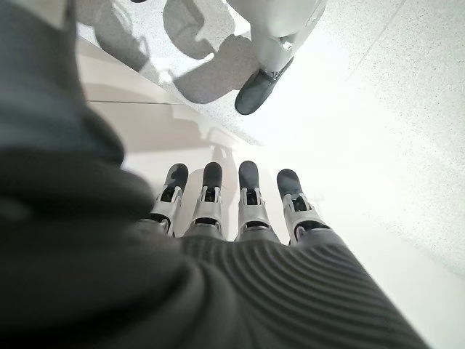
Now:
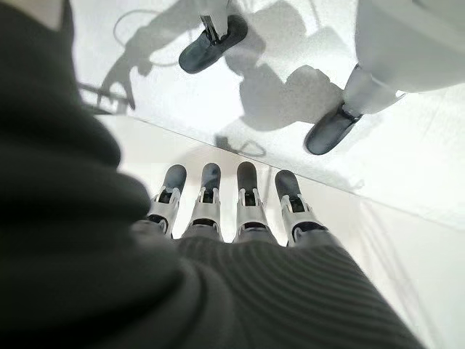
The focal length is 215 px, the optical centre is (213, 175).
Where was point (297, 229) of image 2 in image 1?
on the gripper
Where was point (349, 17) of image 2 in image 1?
out of view
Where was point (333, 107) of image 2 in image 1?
[255, 69]
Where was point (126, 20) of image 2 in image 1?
out of view
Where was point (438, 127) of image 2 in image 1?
[337, 109]
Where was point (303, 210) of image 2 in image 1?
on the gripper
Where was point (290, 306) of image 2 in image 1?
on the gripper
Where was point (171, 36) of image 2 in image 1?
out of view
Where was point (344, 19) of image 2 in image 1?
out of view
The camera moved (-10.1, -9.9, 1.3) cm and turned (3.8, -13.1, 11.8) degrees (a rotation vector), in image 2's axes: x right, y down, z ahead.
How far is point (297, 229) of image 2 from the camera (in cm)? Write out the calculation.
Match in image 1: it moves with the camera, so can't triangulate
Estimated depth ≈ 8.7 cm
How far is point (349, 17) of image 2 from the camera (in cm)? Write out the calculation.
Match in image 1: out of view, so can't triangulate
Estimated depth ≈ 45.0 cm
